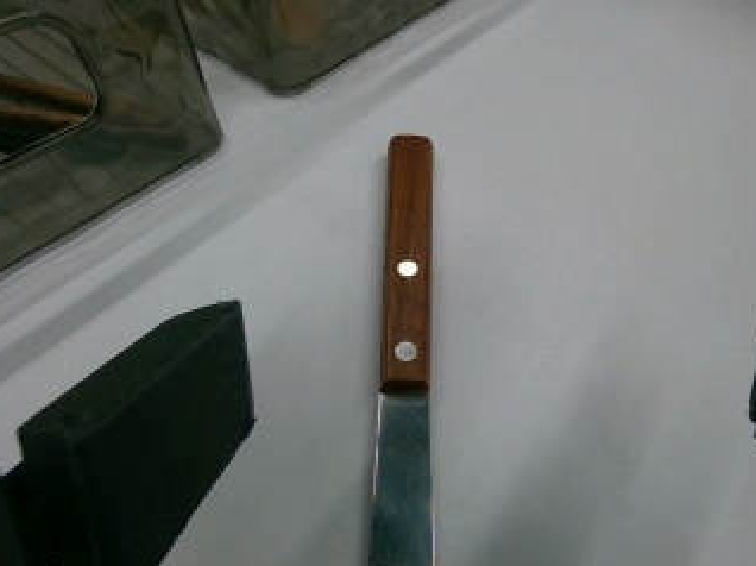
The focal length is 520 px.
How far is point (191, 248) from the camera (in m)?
0.165
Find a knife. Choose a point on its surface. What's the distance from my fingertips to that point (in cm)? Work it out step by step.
Where the fingertips would meet: pixel (498, 319), depth ≈ 11.4 cm
Knife: pixel (402, 493), depth ≈ 12.4 cm
Forward = object depth - fingertip depth = 12.4 - 11.4 = 1.0 cm
Right of the fingertips ≈ -2.2 cm
Down from the fingertips ≈ 4.2 cm
Straight-line distance = √(forward² + right² + down²) = √(1.0² + (-2.2)² + 4.2²) = 4.8 cm
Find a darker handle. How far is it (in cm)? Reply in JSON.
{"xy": [410, 153], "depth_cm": 18.3}
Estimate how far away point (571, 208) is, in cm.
18.8
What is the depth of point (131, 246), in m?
0.164
